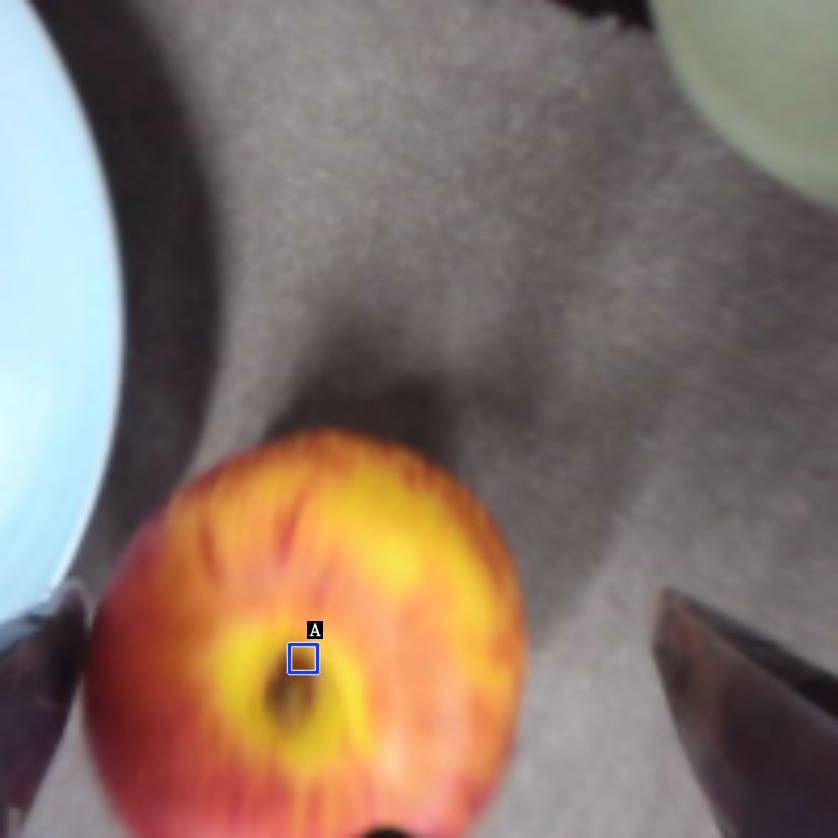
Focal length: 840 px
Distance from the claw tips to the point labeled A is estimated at 0.02 m.
